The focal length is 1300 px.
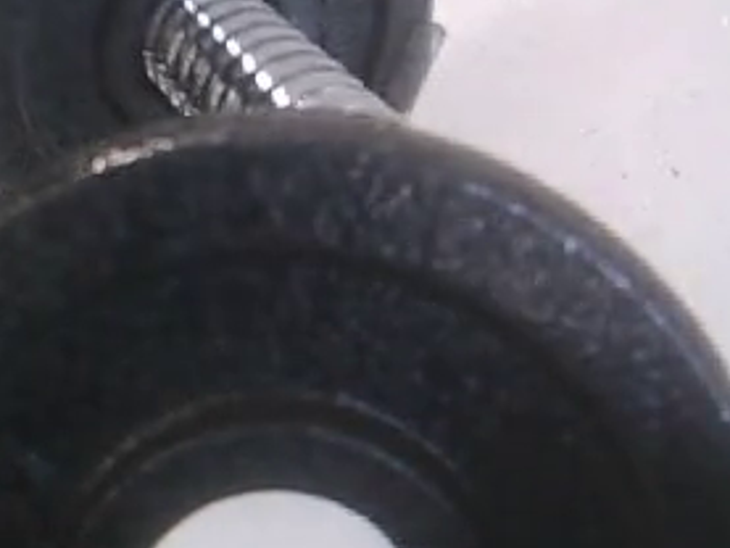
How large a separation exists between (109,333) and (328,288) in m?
0.017

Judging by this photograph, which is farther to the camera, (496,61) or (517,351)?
(496,61)

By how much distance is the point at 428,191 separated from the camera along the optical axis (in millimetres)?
97

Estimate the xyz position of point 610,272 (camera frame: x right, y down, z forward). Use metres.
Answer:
(0.018, 0.000, 0.100)

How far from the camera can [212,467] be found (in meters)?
0.099

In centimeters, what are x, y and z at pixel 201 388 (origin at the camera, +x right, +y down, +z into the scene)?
(-1.2, 0.9, 9.8)

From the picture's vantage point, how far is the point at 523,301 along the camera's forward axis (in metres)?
0.100

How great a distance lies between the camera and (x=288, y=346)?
3.88 inches

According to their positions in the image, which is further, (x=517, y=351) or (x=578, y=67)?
(x=578, y=67)

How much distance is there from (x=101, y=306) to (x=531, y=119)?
0.260 metres

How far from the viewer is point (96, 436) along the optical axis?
97 mm

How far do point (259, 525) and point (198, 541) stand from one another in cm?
1.7

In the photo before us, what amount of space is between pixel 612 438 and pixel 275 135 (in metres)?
0.035

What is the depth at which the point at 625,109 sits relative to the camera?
33.9cm

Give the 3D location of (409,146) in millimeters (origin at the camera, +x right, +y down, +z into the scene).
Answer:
(3, -10, 98)

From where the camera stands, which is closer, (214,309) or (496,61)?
(214,309)

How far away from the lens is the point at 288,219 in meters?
0.097

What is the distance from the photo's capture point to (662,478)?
103 millimetres

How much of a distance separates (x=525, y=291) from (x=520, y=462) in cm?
1.3

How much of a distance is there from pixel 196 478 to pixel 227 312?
1.3cm

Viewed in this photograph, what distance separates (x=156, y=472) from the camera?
9.8cm
